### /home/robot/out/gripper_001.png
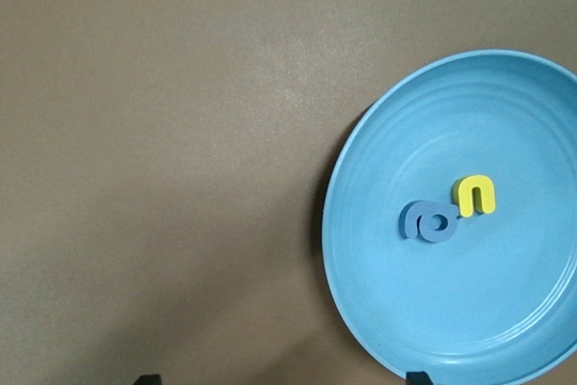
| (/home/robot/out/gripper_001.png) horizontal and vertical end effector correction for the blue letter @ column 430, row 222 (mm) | 82 to the right, 54 up |
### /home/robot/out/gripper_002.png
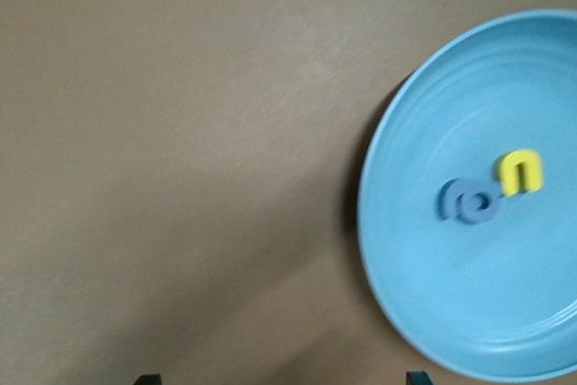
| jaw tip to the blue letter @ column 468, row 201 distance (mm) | 140 |
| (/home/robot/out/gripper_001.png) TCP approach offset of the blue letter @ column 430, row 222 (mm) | 90 |
